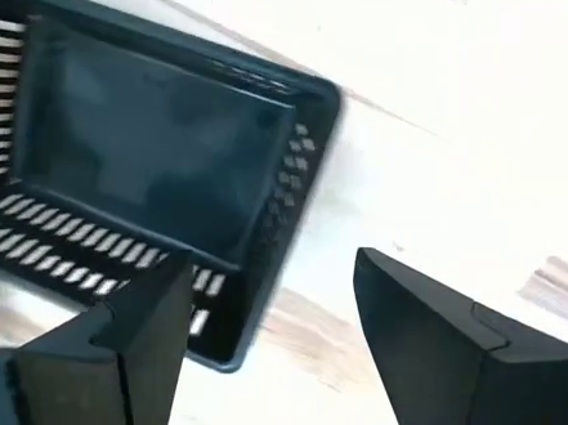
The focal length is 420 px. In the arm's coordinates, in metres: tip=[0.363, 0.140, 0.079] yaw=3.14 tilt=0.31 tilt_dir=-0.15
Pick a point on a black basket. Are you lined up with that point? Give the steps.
Black basket: at (112, 143)
Going straight down, the gripper lands at: (298, 213)
Error right in the picture ≈ -0.104 m
Error up in the picture ≈ 0.010 m
Picture right, in the arm's axes = (cos(yaw), sin(yaw)) = (cos(3.14), sin(3.14)) = (-1.000, 0.002)
Picture up, in the arm's axes = (-sin(yaw), cos(yaw)) = (-0.002, -1.000)
Move = error right × picture right + error up × picture up = -0.104 × (-1.000, 0.002) + 0.010 × (-0.002, -1.000) = (0.104, -0.010) m
Target = tip + move = (0.363, 0.140) + (0.104, -0.010) = (0.467, 0.130) m
Length of the move = √(0.104² + (-0.010)²) = 0.104 m
Lined up (within 0.02 m)? 0.104 ≥ 0.02, so no
